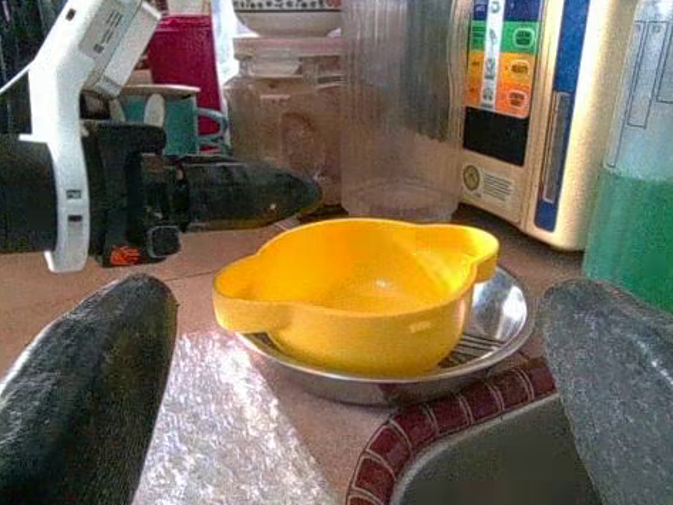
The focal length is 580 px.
How far is the bowl seen at (362, 290) from where the picture was taken?
[1] 68.4 cm
[2] 32.5 cm
[3] 302.9 cm
[4] 143.9 cm
[2]
What is the distance between the camera and the spot at (189, 189)?
[1] 25.6 cm
[2] 12.8 cm
[1]
Which is at a greater distance from the camera, the spot at (473, 47) or the spot at (448, 246)?
[1] the spot at (473, 47)
[2] the spot at (448, 246)
[1]
Identify whichever of the spot at (471, 477) and the spot at (588, 349) lies farther from the camera.
[1] the spot at (471, 477)
[2] the spot at (588, 349)
[1]
In terms of distance to the camera, which is greater: the spot at (255, 327) or the spot at (660, 349)?
[1] the spot at (660, 349)
[2] the spot at (255, 327)
[2]
Estimate the true distance between the spot at (255, 327) and the bowl seen at (362, 290).
[1] 33.9 cm
[2] 9.3 cm
[3] 14.3 cm
[4] 22.0 cm
[2]
